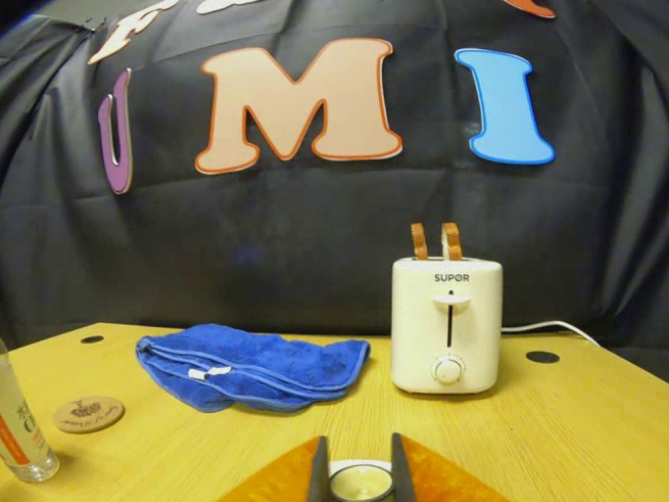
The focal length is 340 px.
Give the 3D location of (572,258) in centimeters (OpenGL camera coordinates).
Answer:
(45.4, 0.3, -51.4)

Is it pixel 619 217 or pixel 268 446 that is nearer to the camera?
pixel 268 446

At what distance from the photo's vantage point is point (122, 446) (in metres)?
0.205

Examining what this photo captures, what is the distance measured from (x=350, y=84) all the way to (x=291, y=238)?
0.358 m

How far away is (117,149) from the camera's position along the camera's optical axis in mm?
589

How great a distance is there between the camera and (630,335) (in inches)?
19.04

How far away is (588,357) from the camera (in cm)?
40.9

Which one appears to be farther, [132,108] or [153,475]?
[132,108]

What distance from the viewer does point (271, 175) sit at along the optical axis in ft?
1.943

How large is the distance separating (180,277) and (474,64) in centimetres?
78.7

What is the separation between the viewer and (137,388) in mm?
347

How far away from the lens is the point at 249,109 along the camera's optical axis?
580mm

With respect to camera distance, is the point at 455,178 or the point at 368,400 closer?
the point at 368,400

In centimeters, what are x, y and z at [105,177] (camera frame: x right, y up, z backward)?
(-51.7, 21.2, -60.0)

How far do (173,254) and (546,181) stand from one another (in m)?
0.754

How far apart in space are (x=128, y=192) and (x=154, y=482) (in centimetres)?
63.5

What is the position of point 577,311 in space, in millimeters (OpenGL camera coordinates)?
(487, -118, -519)

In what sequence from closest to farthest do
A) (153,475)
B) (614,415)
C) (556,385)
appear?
(153,475), (614,415), (556,385)

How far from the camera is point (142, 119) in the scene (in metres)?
0.594

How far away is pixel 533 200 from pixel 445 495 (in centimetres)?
59.7

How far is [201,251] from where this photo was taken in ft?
2.033

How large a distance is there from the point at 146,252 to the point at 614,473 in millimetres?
825

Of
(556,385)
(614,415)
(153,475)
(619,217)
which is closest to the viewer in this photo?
(153,475)
